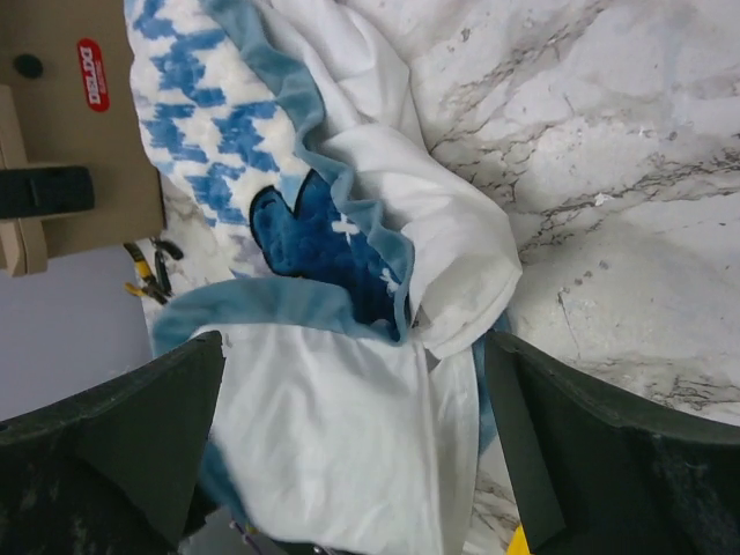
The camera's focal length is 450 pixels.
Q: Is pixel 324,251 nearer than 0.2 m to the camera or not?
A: Nope
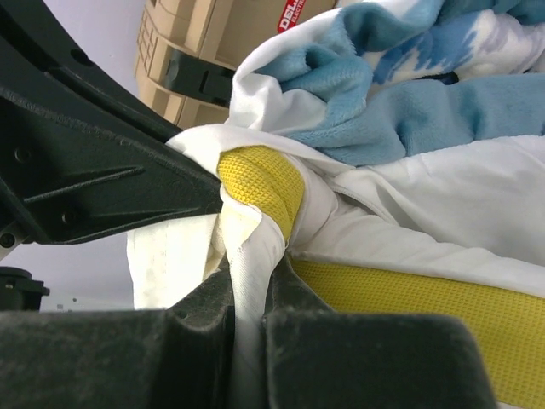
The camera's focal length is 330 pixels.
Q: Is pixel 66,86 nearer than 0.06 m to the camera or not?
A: Nope
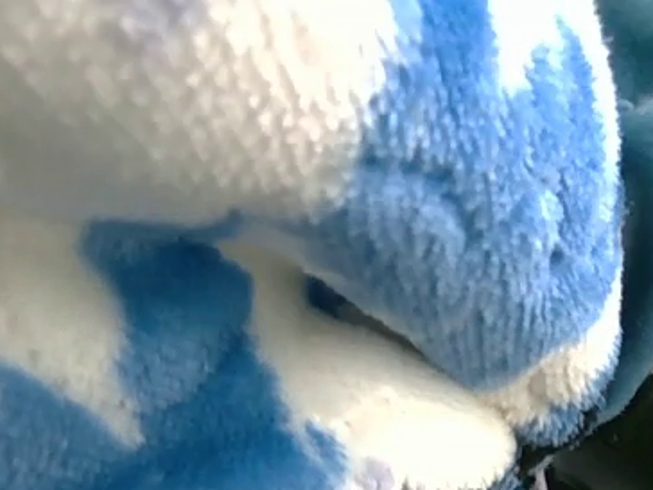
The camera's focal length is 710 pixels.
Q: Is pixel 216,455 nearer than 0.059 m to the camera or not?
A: Nope
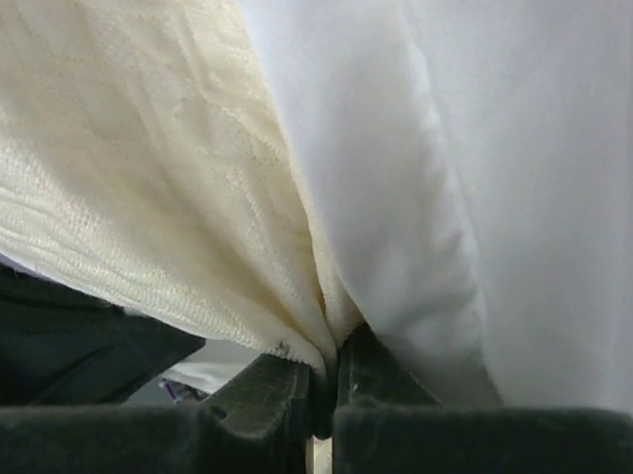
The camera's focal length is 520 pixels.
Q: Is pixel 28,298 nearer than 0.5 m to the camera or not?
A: Yep
